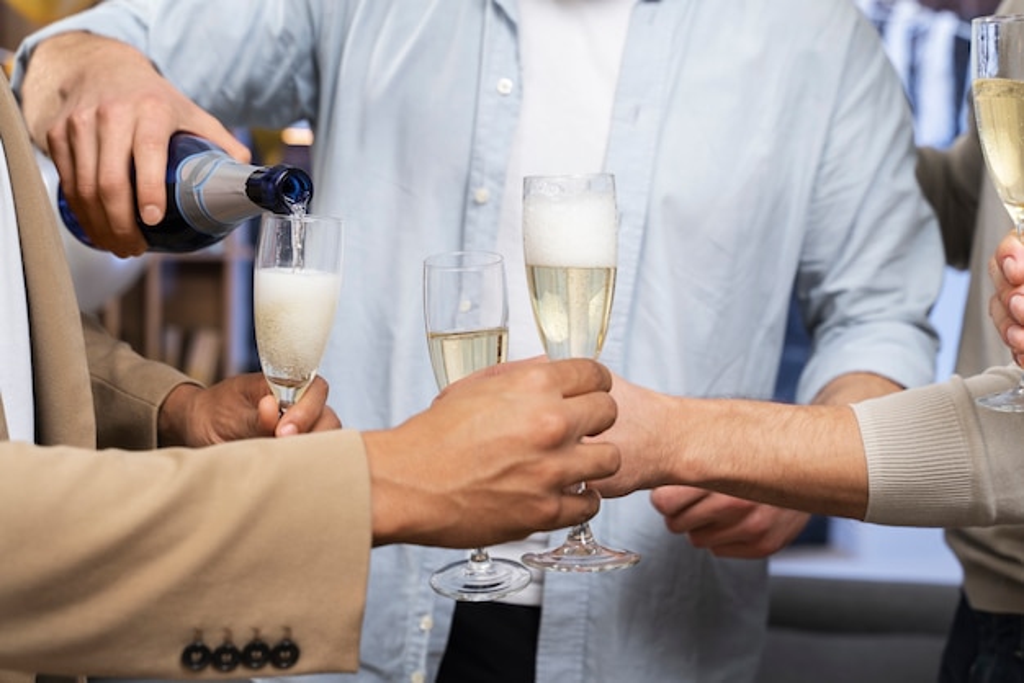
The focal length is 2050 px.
In this image, the depth of the champagne bottle @ (208, 195) is roughly 1.35 m.
The estimated width of the champagne bottle @ (208, 195) is 0.07 m.
From the lens, the champagne flute @ (571, 308) is about 1.25 m away.
